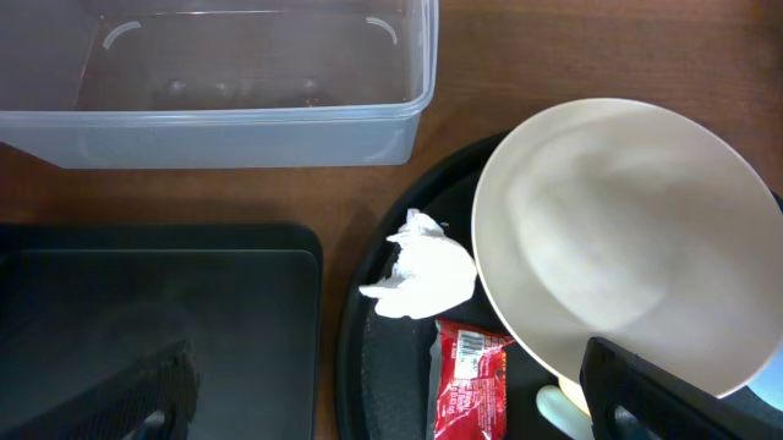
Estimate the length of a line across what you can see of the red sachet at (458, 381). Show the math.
True span: about 5.0 cm
Endpoints: (430, 379), (504, 385)
Apparent span = sqrt((504 - 430)^2 + (385 - 379)^2) = 74 px
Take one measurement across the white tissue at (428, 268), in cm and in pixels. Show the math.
True span: about 6.8 cm
Endpoints: (392, 317), (450, 239)
Apparent span = sqrt((450 - 392)^2 + (317 - 239)^2) = 97 px
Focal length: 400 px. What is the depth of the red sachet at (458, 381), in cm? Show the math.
Depth = focal length * true span / apparent span = 400 * 5.0 / 74 = 27.0 cm
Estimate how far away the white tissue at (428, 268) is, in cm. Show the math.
Depth = focal length * true span / apparent span = 400 * 6.8 / 97 = 28.0 cm
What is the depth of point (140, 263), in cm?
30.1
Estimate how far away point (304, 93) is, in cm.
34.9
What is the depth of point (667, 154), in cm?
29.1
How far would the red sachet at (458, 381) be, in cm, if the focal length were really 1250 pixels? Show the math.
Depth = focal length * true span / apparent span = 1250 * 5.0 / 74 = 84.5 cm
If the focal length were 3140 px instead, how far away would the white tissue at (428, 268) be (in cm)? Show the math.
Depth = focal length * true span / apparent span = 3140 * 6.8 / 97 = 220.1 cm
